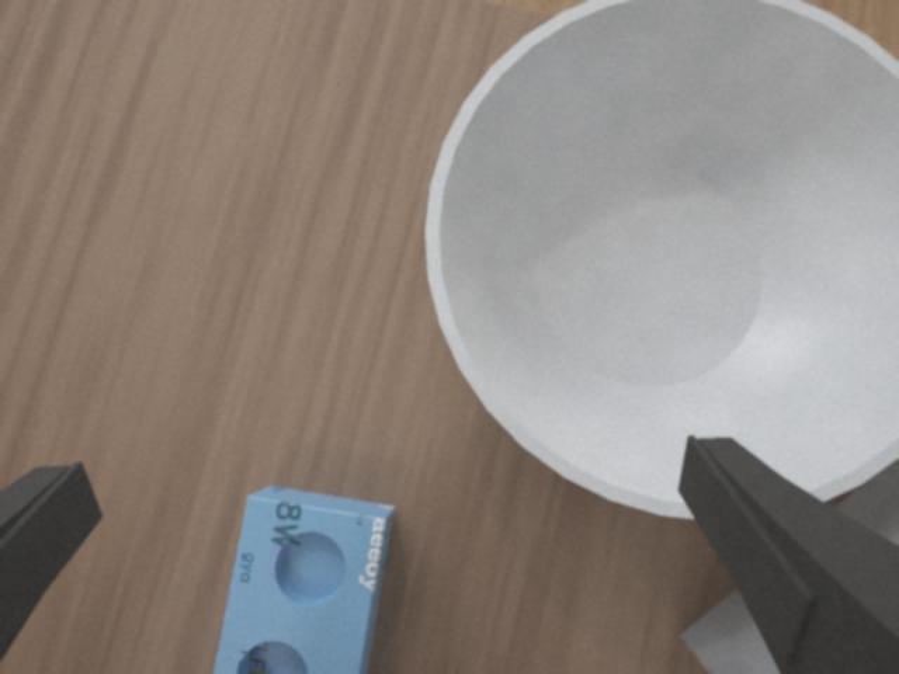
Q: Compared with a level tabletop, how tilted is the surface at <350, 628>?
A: 0 deg
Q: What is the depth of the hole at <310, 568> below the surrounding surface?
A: 0.5 cm
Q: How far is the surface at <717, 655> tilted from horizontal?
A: 90 deg
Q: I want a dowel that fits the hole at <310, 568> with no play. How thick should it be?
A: 1.8 cm
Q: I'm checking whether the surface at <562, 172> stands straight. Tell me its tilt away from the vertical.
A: 53 deg
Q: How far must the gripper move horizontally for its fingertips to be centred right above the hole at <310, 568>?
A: 3.9 cm
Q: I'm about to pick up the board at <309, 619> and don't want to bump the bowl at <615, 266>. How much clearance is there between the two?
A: 4.3 cm
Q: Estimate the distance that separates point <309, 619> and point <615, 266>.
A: 12.5 cm
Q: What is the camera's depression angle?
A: 83 deg
